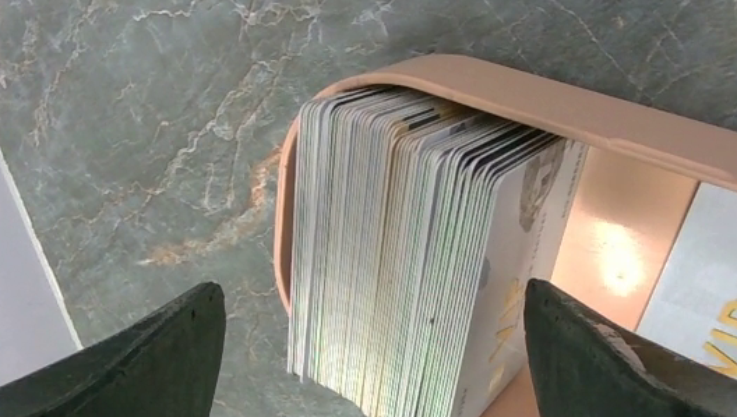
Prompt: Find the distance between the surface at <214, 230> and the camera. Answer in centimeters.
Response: That's 26.4 centimeters.

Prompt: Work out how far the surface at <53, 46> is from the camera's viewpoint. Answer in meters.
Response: It's about 0.272 meters away.

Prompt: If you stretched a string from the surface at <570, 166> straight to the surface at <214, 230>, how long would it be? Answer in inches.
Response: Close to 6.3 inches.

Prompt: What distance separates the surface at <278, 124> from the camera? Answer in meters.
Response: Close to 0.223 meters.

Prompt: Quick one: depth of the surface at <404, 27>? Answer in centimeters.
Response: The camera is 18.4 centimeters from the surface at <404, 27>.

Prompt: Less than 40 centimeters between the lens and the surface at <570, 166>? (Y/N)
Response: Y.

